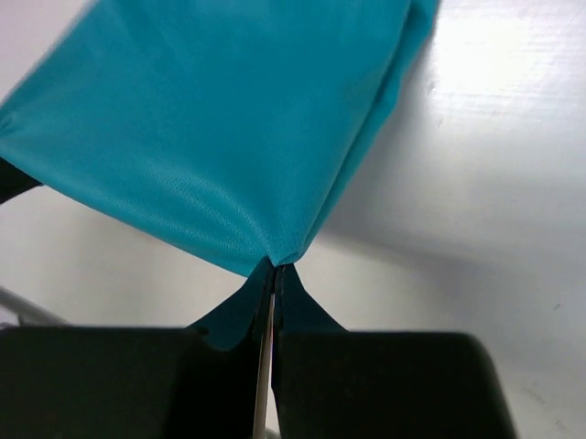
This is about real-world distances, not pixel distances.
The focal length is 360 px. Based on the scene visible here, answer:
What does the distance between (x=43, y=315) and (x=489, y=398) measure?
2.278ft

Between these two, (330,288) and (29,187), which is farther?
(330,288)

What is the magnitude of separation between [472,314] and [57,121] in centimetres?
29.5

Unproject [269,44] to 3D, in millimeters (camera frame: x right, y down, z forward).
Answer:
(-15, -114, 225)

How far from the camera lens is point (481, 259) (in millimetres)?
232

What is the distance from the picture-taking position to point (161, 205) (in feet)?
0.574

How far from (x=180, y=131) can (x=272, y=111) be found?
0.172ft

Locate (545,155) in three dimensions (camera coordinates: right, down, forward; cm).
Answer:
(14.4, -3.9, 20.2)

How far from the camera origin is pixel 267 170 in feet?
0.584

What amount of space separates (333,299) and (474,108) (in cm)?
17.2

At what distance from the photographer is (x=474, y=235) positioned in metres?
0.230

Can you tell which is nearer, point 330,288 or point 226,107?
point 226,107

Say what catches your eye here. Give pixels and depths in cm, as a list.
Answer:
- teal t-shirt (229, 137): 19.4 cm

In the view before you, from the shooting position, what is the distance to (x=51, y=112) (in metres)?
0.220

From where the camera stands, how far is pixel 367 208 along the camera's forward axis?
26.2 cm

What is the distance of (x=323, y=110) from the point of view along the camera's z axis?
0.198m

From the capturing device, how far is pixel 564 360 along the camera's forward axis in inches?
8.74

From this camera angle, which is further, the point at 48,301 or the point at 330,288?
the point at 48,301
